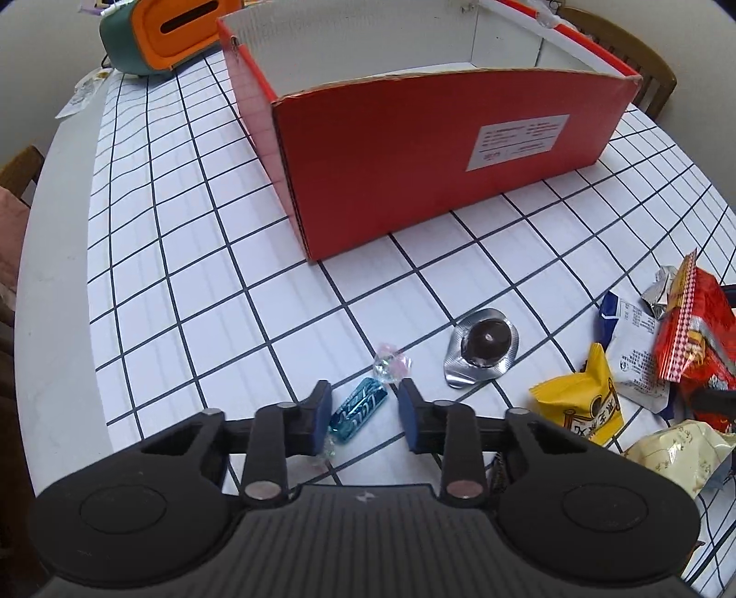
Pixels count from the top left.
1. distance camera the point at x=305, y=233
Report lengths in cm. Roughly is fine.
It's about 18 cm away.
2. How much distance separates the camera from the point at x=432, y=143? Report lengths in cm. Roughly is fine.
Looks like 15 cm.
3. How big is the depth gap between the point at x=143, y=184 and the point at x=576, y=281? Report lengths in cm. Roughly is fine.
Roughly 5 cm.
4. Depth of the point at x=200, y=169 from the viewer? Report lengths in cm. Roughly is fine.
Depth: 25 cm.
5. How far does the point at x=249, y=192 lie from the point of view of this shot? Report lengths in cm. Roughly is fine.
Its depth is about 24 cm.
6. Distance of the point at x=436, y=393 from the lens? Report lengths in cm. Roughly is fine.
Approximately 17 cm.
